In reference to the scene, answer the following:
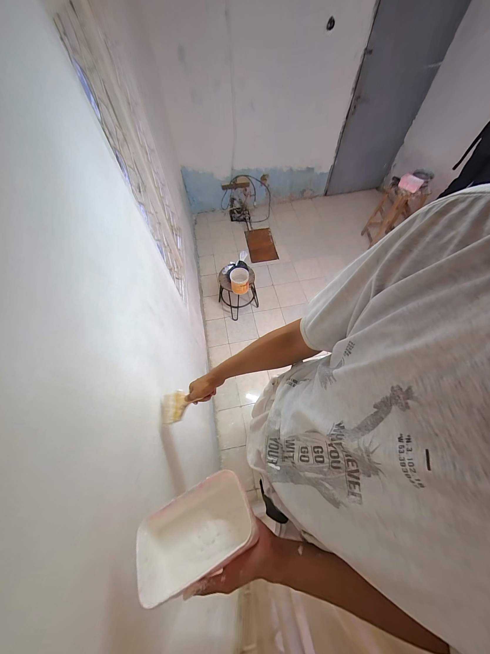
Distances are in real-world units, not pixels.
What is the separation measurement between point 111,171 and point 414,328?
0.943m

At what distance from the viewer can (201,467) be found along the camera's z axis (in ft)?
3.928

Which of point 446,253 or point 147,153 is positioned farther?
point 147,153

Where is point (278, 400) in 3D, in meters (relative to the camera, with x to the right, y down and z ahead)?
(0.065, 0.143, 0.451)

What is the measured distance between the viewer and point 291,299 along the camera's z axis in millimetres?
2500

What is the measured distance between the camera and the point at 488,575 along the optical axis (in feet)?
0.461

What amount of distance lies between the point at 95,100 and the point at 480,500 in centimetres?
137.6

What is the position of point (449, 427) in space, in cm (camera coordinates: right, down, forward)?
(14.9, 7.3, 16.8)

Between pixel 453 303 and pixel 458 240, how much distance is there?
0.053 m

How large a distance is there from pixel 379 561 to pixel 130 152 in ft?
4.965

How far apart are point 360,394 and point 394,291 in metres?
0.113

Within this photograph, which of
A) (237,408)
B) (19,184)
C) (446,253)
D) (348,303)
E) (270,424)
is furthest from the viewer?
(237,408)

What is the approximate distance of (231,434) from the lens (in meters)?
1.881

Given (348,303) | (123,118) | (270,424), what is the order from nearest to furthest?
1. (348,303)
2. (270,424)
3. (123,118)

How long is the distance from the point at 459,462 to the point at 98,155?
1006mm

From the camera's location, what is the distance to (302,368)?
48.1 cm

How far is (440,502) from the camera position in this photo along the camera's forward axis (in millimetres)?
168

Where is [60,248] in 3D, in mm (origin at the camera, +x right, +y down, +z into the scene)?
(-596, -251, 740)

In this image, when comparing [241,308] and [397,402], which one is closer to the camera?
[397,402]

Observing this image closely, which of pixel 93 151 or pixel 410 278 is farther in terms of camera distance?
pixel 93 151

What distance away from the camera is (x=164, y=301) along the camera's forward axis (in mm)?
1085

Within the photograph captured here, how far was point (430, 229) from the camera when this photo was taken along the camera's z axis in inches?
8.22

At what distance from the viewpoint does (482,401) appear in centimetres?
14.9
